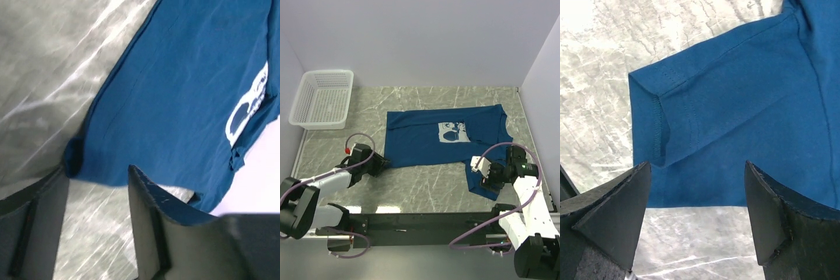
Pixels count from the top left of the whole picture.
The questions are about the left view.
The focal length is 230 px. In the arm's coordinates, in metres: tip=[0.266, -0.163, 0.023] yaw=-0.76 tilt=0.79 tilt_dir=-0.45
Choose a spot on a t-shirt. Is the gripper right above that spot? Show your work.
T-shirt: pixel (73, 157)
Spot straight below the gripper: (86, 159)
Error right in the image ~ -0.008 m
Error up in the image ~ 0.006 m
Image right, in the arm's axes = (cos(yaw), sin(yaw)) = (cos(-0.76), sin(-0.76)) = (0.725, -0.689)
Image up, in the arm's axes = (-sin(yaw), cos(yaw)) = (0.689, 0.725)
Move = error right * image right + error up * image up = -0.008 * (0.725, -0.689) + 0.006 * (0.689, 0.725) = (-0.002, 0.010) m
New position = tip + move = (0.266, -0.163) + (-0.002, 0.010) = (0.264, -0.153) m
Length of the move = sqrt((-0.002)**2 + 0.010**2) = 0.010 m
Lined up (within 0.02 m)? 0.010 < 0.02, so yes
